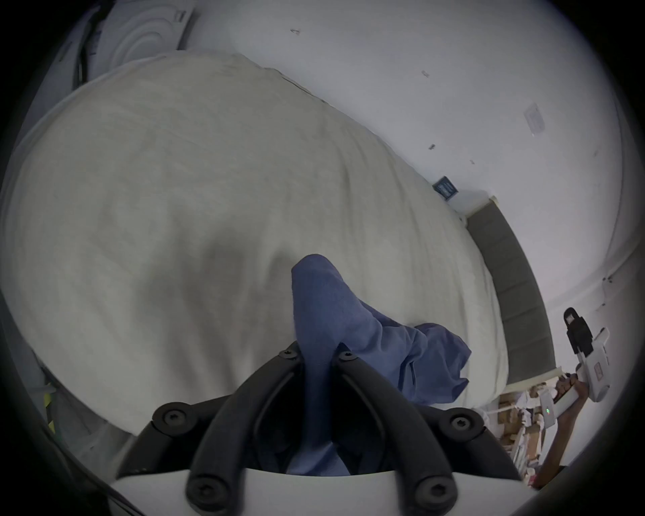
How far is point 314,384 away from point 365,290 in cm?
19.7

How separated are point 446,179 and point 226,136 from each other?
130.9cm

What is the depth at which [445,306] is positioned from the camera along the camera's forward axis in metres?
0.417

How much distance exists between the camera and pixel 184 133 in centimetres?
19.9

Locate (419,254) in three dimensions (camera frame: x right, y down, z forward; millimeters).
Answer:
(234, -12, 428)

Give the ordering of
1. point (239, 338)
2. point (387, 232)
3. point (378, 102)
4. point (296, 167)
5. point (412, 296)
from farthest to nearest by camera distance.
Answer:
point (378, 102)
point (387, 232)
point (412, 296)
point (296, 167)
point (239, 338)

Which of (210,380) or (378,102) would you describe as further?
(378,102)

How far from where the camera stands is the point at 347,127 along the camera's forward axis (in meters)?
0.622

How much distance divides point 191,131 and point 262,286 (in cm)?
26.7

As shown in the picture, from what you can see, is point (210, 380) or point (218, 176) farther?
point (218, 176)

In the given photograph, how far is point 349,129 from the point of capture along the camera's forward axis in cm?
61.0

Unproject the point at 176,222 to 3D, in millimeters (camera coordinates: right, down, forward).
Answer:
(-150, -37, 157)

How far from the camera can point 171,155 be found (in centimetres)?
17.6

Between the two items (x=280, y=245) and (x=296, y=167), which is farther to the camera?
(x=296, y=167)

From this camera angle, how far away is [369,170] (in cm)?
47.7

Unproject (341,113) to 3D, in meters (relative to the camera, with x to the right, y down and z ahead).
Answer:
(0.084, -0.674, 0.716)

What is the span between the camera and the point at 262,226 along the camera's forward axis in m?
0.217

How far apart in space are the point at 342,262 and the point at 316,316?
0.514 feet

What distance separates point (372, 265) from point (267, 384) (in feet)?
0.863

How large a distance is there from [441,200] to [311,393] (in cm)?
124.3

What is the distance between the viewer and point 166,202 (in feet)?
0.514

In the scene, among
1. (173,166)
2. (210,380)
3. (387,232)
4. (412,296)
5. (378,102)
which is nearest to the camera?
(210,380)

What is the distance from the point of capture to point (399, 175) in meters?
0.654
